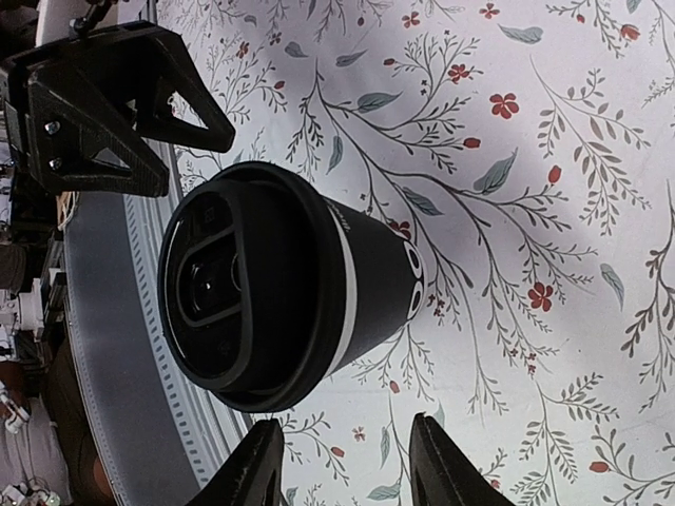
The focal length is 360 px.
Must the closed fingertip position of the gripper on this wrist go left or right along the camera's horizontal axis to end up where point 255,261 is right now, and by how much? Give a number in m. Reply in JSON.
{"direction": "left", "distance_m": 0.023}

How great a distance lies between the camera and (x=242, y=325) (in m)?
0.093

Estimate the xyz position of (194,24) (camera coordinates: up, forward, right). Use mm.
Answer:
(290, 373, -185)

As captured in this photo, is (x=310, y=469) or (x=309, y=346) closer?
(x=309, y=346)

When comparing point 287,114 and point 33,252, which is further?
point 33,252

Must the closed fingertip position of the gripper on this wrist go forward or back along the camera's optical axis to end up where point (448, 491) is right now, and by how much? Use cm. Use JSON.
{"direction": "back", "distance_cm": 3.3}

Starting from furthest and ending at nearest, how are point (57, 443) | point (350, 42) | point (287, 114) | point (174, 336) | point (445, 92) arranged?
point (57, 443) → point (287, 114) → point (350, 42) → point (445, 92) → point (174, 336)

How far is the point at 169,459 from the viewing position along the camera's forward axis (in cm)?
35.7

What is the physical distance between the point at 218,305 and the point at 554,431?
174mm

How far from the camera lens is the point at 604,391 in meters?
0.136

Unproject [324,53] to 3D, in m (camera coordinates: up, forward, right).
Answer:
(0.151, 0.247, -0.011)

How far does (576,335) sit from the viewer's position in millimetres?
149

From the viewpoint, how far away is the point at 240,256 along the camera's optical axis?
0.094 m

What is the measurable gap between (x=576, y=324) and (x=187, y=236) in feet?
0.587

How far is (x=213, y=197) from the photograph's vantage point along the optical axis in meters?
0.112

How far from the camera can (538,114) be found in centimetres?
16.2

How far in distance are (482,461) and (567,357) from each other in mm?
76

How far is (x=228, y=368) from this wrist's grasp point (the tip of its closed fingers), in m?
0.040

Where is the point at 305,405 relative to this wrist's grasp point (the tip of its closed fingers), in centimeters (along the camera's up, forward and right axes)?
(-5.9, 14.8, -2.5)

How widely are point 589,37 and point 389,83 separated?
0.129 m

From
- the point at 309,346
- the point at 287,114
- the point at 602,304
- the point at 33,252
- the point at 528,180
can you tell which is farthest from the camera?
the point at 33,252

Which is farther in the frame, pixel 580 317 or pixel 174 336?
pixel 580 317

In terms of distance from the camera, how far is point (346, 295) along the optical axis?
0.342 ft

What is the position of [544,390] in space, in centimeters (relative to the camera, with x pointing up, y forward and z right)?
(-7.2, 15.5, 10.6)

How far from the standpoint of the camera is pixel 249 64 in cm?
29.7

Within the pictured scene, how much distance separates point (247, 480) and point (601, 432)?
175 millimetres

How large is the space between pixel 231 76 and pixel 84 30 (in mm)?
193
